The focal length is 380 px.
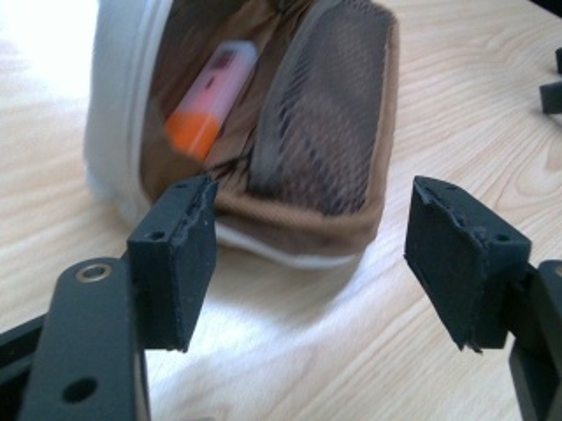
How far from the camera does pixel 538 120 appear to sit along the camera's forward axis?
0.291 metres

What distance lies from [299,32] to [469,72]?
195mm

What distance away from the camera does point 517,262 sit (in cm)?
7.4

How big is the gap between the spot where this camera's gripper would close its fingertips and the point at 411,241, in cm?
2.6

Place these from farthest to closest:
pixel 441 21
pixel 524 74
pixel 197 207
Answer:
pixel 441 21 → pixel 524 74 → pixel 197 207

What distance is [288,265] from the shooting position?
0.170 metres

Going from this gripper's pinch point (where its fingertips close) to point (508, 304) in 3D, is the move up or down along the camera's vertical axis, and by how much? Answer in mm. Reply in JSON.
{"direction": "down", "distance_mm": 17}

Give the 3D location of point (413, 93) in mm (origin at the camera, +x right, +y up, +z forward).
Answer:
(98, 86, 279)

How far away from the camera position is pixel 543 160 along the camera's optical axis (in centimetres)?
25.9

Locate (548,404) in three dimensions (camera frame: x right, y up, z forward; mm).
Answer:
(44, -32, 61)

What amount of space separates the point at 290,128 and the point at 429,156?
0.411 ft

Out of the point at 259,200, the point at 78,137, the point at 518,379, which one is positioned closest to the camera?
the point at 518,379

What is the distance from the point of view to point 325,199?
140mm

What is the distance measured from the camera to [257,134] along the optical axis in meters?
0.146

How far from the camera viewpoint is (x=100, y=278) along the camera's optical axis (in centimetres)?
7.2

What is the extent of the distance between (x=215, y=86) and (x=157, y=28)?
0.095 meters

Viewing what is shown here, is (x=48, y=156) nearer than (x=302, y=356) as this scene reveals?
No

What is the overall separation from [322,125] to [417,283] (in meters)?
0.085

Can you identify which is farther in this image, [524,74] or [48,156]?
[524,74]

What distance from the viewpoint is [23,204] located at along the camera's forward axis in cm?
16.5

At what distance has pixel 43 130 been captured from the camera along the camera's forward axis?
192mm

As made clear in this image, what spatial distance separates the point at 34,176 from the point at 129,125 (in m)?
0.093

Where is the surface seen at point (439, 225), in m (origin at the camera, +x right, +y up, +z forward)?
(0.038, -0.004, 0.090)

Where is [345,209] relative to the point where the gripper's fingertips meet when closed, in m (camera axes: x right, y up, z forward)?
(0.012, 0.002, 0.030)

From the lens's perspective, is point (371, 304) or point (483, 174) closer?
point (371, 304)

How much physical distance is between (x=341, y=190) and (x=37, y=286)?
12.1cm

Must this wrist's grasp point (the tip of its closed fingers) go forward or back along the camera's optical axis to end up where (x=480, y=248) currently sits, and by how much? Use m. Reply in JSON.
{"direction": "back", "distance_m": 0.036}
